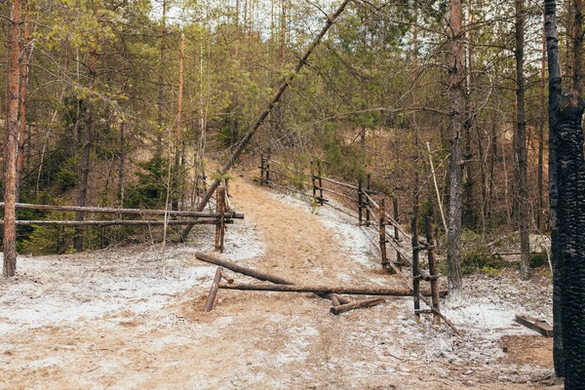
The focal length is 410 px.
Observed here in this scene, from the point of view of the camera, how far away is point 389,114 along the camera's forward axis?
6906 mm

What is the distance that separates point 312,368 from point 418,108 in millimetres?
4403

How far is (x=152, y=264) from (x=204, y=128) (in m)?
3.13

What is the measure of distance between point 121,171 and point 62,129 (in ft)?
15.1

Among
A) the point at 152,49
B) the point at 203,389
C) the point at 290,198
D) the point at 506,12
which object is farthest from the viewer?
the point at 290,198

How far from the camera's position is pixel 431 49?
742 centimetres

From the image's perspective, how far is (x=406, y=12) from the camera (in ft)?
24.4

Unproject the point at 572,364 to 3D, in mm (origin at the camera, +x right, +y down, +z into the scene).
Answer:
(2190, 1321, 3174)

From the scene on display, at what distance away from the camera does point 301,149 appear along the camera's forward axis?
8.11 metres

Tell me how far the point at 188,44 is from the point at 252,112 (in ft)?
10.1

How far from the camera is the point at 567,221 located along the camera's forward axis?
3.26 m

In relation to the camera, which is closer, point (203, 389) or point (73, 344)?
point (203, 389)

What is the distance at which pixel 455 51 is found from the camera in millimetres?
6520

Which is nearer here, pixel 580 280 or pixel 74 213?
pixel 580 280

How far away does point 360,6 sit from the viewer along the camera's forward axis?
804 centimetres

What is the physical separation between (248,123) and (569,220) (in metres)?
7.71

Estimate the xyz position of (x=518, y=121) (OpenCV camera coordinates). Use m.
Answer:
(4.27, -1.39, 7.70)

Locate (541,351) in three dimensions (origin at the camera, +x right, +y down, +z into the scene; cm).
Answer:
(304, 191, 496)

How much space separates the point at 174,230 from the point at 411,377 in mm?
7423

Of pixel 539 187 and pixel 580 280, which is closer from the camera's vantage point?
pixel 580 280

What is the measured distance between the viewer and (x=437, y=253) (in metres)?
10.6

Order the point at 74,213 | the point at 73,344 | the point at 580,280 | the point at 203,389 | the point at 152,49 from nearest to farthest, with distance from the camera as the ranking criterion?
the point at 580,280 < the point at 203,389 < the point at 73,344 < the point at 152,49 < the point at 74,213

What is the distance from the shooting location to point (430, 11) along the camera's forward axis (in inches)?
284
